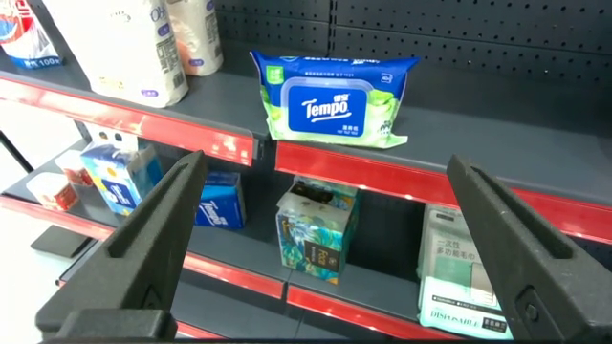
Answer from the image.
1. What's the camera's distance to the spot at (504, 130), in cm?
About 43.8 centimetres.
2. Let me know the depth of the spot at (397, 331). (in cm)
About 64.5 centimetres.
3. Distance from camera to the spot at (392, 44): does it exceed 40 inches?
Nope.
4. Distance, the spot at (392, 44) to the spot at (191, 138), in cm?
About 39.9 centimetres.
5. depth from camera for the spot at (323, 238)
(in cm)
About 58.5 centimetres.
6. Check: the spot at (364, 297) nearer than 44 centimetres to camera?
Nope.
